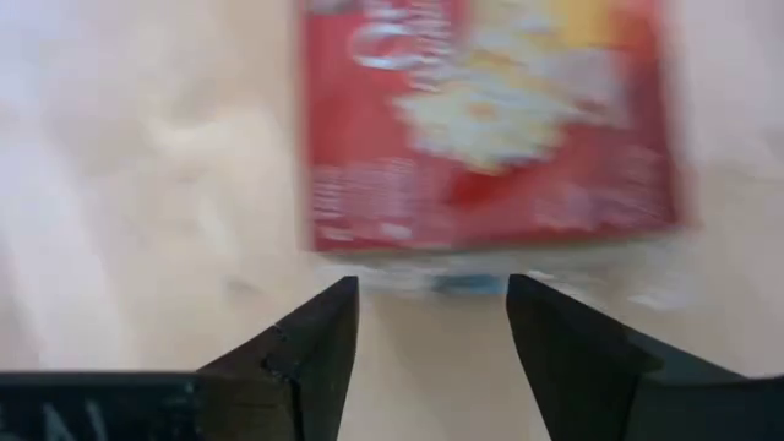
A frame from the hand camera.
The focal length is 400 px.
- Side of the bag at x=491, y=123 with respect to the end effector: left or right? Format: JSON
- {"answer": "right"}
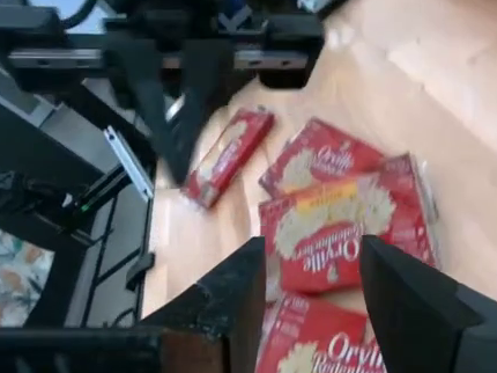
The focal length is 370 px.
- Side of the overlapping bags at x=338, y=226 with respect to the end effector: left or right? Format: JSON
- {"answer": "right"}
